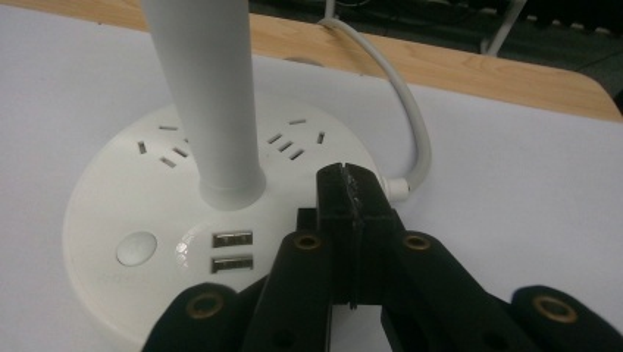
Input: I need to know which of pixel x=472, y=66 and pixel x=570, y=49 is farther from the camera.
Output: pixel x=570, y=49
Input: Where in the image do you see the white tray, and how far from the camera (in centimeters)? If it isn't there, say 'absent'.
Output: absent
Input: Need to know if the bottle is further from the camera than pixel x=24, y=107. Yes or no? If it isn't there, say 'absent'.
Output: absent
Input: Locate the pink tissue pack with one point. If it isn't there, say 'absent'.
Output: absent
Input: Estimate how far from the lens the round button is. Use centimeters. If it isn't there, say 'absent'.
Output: 10.2
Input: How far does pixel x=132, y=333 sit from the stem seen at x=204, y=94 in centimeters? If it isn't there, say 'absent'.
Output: 6.8
